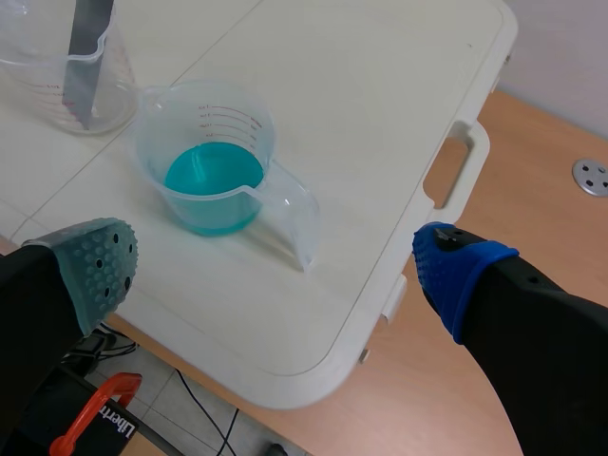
The distance from the camera to point [574, 412] comes out to 6.3 centimetres.
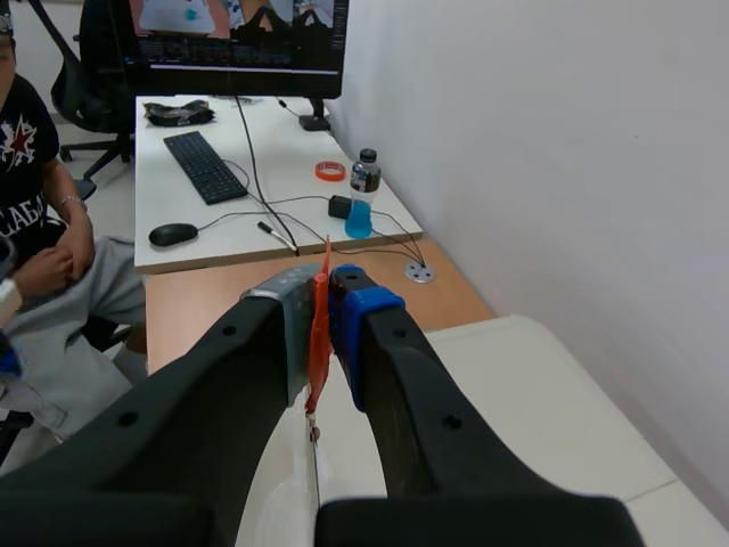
The distance from the camera to point [488, 288] comes out to 100.2 centimetres.
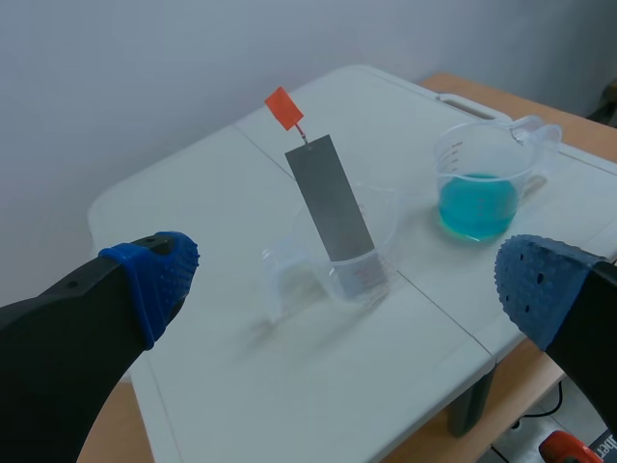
The distance from the camera to point [208, 291] comes out to 41.9 centimetres.
